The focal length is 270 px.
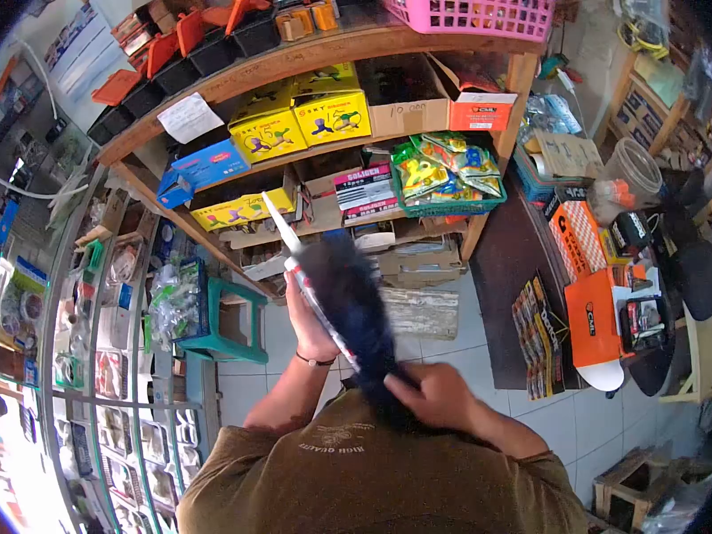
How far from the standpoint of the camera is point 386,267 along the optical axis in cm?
120.6

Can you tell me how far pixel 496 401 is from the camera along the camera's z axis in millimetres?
1158

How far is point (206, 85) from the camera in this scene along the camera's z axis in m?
0.353

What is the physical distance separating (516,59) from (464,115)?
192mm

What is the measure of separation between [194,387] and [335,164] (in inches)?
49.52

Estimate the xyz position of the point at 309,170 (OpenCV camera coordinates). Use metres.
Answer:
(-0.145, -0.304, 0.818)

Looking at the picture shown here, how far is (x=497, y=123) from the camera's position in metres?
0.526

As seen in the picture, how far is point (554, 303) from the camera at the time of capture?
587 mm

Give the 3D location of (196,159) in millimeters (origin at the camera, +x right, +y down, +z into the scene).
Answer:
(-379, -260, 538)

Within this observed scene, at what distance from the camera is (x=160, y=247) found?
1205 millimetres

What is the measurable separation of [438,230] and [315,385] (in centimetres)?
86.9

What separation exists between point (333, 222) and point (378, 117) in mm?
370

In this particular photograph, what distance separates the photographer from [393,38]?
0.335 m

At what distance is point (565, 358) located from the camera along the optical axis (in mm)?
505

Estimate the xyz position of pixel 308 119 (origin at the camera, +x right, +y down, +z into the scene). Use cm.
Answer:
(-10.3, -32.4, 53.2)

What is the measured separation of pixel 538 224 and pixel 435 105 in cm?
41.7

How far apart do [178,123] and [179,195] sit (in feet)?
0.874

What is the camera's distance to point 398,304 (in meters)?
1.144
